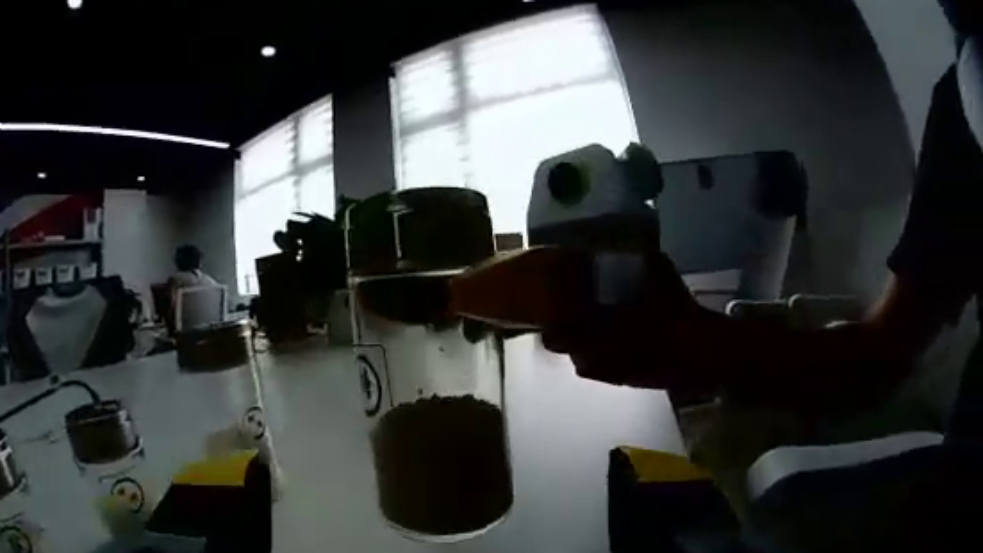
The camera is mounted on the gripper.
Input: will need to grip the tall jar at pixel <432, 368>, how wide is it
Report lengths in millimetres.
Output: about 47 millimetres
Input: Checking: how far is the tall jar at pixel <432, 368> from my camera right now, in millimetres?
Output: about 112 millimetres
